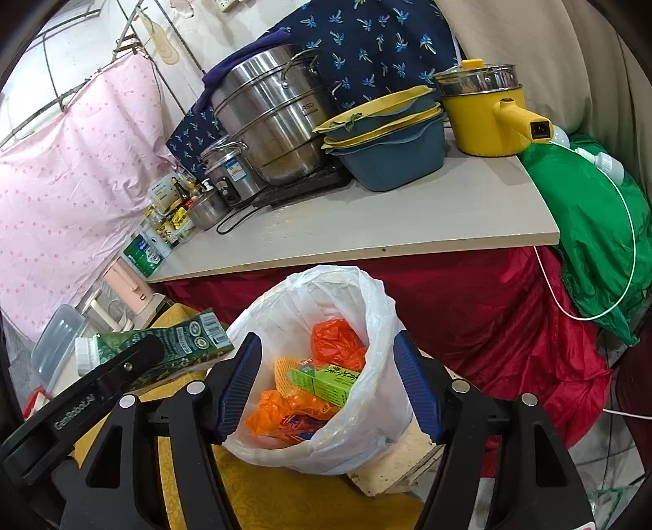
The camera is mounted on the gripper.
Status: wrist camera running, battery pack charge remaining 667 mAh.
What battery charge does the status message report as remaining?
667 mAh
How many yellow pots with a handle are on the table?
There is one yellow pot.
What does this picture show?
A gripper faces a white plastic bag of wrappers in front of a cluttered table with pots, basins and bottles on it.
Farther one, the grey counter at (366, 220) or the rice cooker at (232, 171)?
rice cooker
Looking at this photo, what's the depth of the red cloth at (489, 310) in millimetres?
449
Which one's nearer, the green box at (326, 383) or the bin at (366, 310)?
bin
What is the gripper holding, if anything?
Nothing
